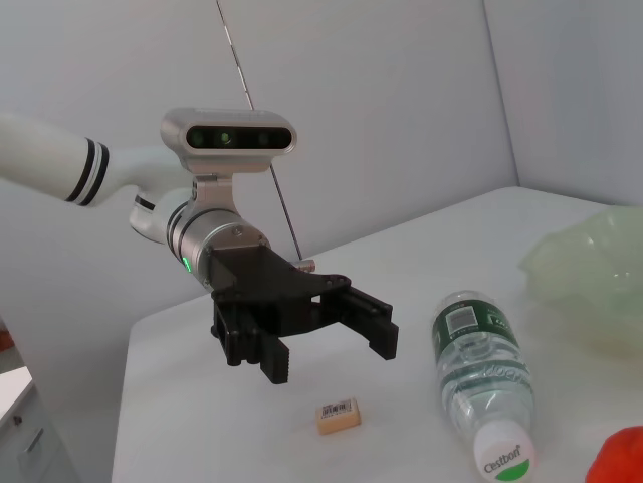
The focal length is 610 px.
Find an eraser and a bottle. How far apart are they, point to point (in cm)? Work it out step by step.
Eraser: pixel (339, 415), depth: about 45.2 cm
Bottle: pixel (481, 367), depth: about 38.3 cm
Difference across the image: about 10.1 cm
Depth difference = 45.2 - 38.3 = 6.9 cm
Total distance = sqrt(difference across the image^2 + depth difference^2) = sqrt(10.1^2 + 6.9^2) = 12.2 cm
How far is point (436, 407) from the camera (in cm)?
45.1
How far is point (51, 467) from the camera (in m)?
1.33
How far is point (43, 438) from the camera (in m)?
1.33
